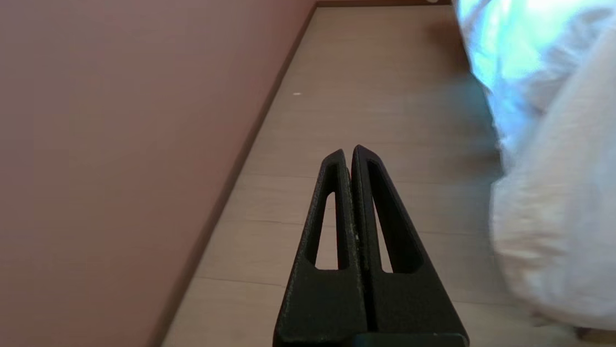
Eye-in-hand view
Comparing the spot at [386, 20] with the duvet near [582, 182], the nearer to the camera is the duvet near [582, 182].
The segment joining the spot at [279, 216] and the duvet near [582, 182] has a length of 77.4 centimeters.
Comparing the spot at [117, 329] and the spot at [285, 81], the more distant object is the spot at [285, 81].
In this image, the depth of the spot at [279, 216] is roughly 104.7 centimeters.
